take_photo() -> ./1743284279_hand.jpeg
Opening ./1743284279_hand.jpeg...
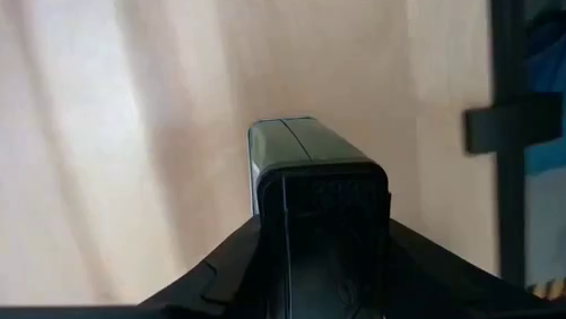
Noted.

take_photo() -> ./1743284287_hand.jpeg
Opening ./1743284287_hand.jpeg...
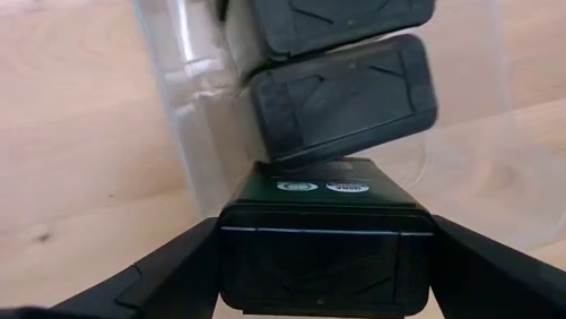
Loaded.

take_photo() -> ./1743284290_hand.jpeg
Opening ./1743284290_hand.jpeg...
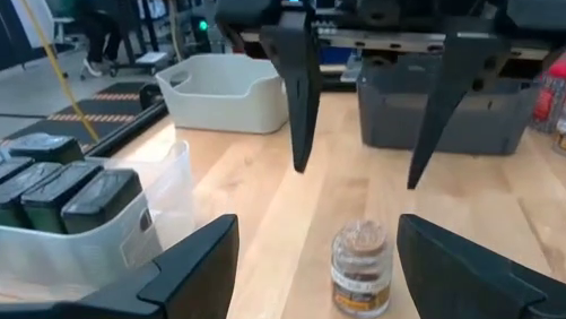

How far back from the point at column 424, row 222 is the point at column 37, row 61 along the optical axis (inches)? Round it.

199 in

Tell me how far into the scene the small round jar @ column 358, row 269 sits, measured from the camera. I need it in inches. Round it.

9 in

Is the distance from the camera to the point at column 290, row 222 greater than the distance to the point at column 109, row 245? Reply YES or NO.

YES

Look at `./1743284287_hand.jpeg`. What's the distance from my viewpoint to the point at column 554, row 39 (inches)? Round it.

9 in

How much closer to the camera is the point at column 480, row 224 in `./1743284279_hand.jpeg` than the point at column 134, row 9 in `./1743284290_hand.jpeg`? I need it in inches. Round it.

163 in

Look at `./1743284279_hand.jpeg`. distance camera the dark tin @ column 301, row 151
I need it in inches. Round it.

4 in

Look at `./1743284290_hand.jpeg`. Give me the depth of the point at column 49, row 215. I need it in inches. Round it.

10 in

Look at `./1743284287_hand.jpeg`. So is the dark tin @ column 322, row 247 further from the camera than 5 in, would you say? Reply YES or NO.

NO

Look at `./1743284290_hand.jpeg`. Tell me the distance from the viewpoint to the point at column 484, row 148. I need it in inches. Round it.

16 in

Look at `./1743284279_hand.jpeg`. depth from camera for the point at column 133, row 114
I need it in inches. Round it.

7 in

